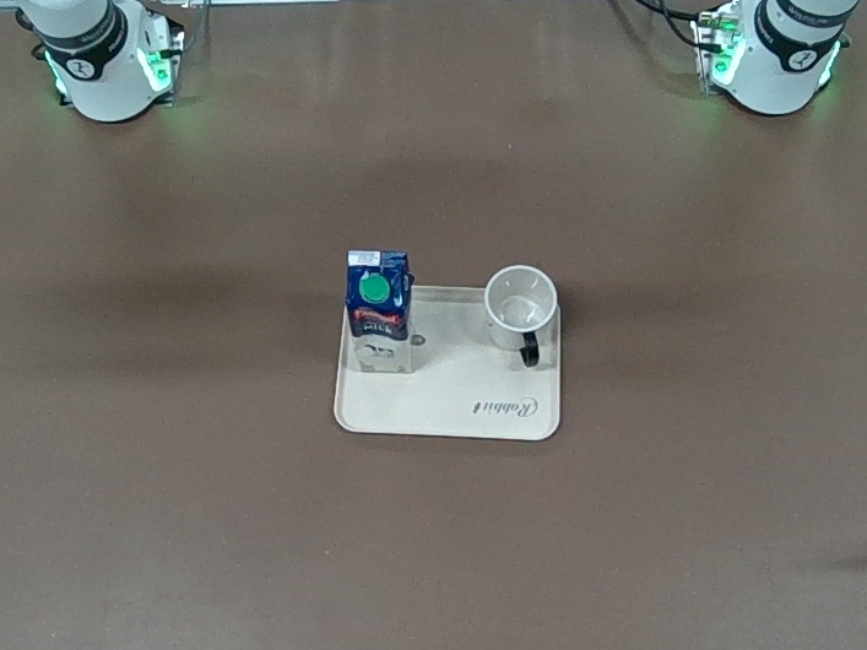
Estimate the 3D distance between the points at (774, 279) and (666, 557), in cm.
44.1
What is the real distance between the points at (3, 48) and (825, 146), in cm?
133.4
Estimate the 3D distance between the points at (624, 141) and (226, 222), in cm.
62.6
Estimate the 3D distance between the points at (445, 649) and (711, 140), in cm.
85.4
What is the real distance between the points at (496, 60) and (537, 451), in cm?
64.4
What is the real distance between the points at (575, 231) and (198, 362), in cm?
58.1
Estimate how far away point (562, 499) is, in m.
1.060
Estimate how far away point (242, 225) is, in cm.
121.8
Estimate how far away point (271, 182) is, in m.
1.243
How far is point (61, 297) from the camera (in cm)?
118.2
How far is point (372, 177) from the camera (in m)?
1.235
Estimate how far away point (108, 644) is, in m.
1.009
